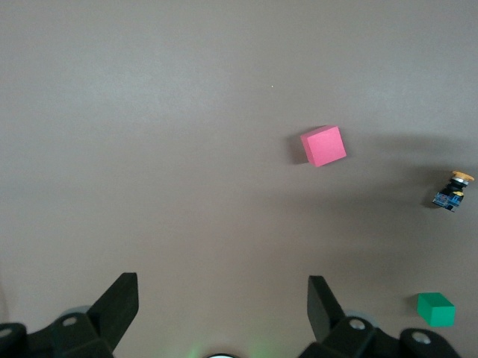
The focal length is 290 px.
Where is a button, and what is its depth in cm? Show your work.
Pixel: (451, 191)
Opposite edges: (443, 207), (462, 172)
Apparent size = sqrt((462 - 443)**2 + (207 - 172)**2) = 40 px
Actual size ~ 7.9 cm
Distance = focal length * actual size / apparent size = 290 * 7.9 / 40 = 57.3 cm
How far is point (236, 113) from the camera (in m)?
0.578
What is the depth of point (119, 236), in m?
0.639
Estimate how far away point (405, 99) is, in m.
0.570
